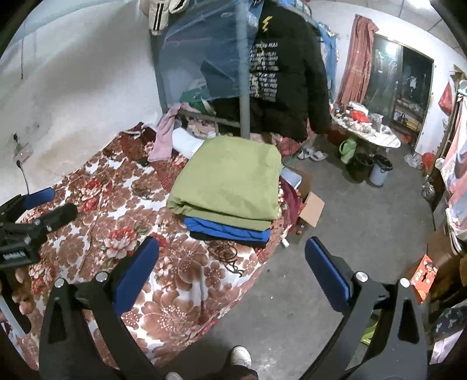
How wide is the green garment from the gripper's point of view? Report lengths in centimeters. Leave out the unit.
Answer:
31.1
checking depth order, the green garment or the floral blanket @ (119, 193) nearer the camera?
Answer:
green garment
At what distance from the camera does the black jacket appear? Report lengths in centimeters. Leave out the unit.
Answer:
60.3
